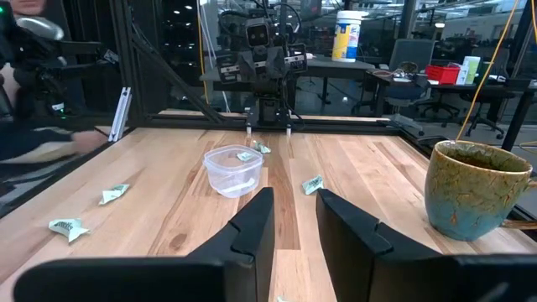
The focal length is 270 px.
Q: To move the mug off the picture by the shortest route, should it be slid left or right?
A. left
B. right
A: B.
Q: From the camera's view, which side of the gripper is the mug on, left or right?
A. left
B. right
A: B.
